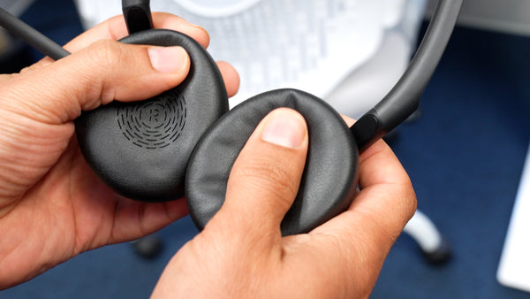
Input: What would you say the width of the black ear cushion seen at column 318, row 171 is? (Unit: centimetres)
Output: about 6.4 centimetres
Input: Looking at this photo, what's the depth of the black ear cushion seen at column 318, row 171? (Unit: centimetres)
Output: about 27.0 centimetres
